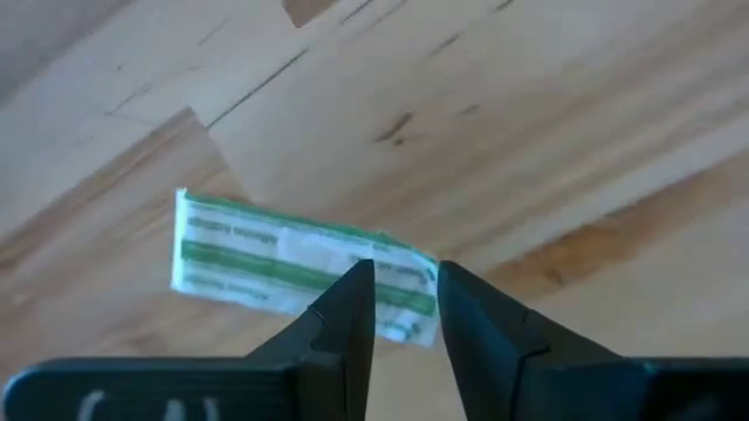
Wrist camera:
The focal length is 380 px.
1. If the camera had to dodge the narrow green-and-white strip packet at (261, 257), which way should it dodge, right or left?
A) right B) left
A) right
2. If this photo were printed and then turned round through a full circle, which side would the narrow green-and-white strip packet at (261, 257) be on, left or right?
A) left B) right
A) left
